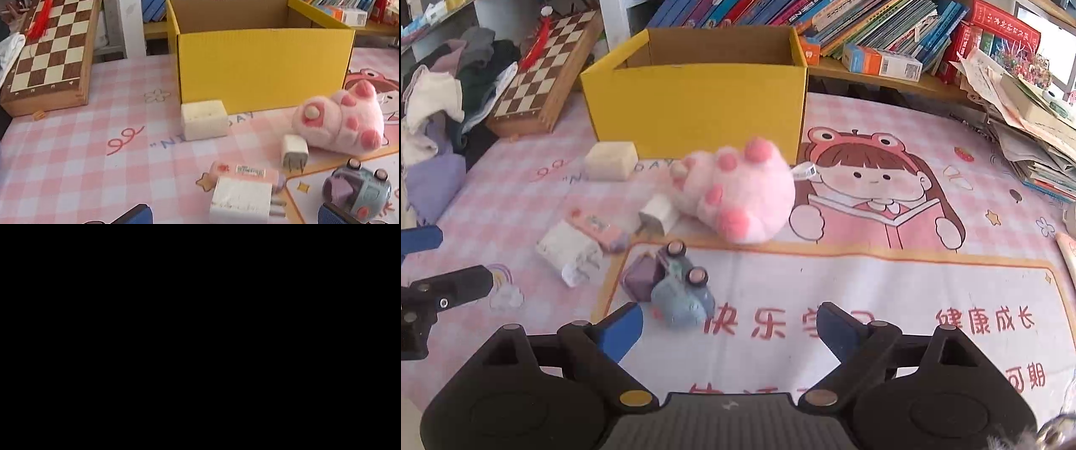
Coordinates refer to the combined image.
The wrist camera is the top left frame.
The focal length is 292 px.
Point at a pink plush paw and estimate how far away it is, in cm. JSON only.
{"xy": [343, 119], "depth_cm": 29.4}
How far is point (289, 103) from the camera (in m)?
0.40
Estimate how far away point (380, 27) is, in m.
0.67
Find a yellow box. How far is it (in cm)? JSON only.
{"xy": [263, 71], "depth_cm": 35.4}
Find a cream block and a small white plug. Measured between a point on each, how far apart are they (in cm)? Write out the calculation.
Cream block: pixel (204, 119), depth ≈ 33.1 cm
Small white plug: pixel (294, 154), depth ≈ 29.9 cm
Difference in the image plane ≈ 10.4 cm
Depth difference = 33.1 - 29.9 = 3.2 cm
Straight-line distance = √(difference in the image plane² + depth difference²) = √(10.4² + 3.2²) = 10.9 cm
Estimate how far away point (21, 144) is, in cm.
32.0
